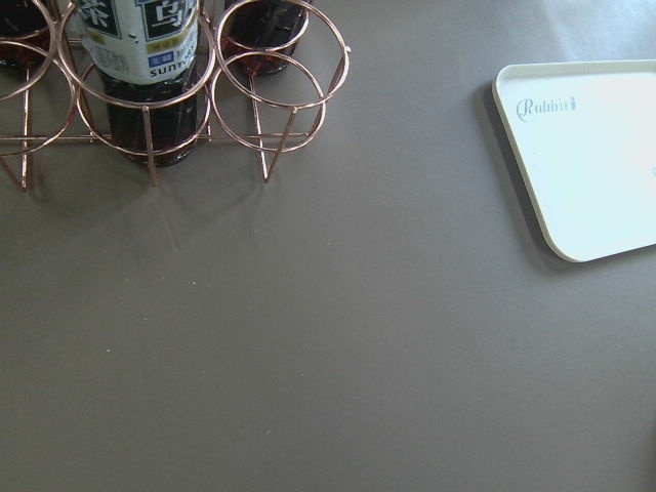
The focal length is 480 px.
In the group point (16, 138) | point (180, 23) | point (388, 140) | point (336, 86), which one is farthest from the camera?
point (388, 140)

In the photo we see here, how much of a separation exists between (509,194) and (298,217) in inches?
8.71

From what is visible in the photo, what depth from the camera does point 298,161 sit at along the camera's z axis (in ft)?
1.376

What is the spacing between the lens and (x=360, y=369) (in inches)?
15.06

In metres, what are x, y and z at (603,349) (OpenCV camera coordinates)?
(0.264, 0.096, 0.457)

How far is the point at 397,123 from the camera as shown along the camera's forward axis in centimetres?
46.2

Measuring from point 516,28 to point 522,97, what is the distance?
0.096m

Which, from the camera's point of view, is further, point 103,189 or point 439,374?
point 439,374

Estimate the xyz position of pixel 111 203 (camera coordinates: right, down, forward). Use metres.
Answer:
(-0.165, -0.034, 0.363)

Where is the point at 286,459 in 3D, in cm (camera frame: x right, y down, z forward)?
(-3.1, 15.4, 34.7)

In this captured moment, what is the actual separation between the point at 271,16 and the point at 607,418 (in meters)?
0.452

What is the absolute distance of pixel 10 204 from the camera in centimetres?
34.2

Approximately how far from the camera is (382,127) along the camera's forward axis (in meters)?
0.456

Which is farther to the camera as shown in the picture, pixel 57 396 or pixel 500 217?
pixel 500 217

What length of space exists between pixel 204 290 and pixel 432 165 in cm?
24.4

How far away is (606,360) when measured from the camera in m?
0.454

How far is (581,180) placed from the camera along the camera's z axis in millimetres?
508

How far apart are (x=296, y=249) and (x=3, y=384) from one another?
22.3 cm

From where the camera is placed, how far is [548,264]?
0.466 metres

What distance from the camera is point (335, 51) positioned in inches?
18.32

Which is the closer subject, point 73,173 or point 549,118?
point 73,173

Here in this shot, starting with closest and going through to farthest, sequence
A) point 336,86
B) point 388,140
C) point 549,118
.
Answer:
point 336,86 < point 388,140 < point 549,118

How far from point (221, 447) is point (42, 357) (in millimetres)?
137
